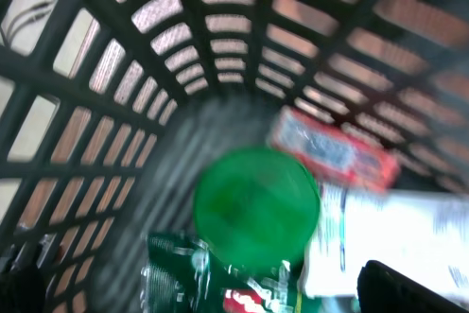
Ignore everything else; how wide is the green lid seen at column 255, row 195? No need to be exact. 62 millimeters
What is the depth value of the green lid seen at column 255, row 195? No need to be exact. 157 millimeters
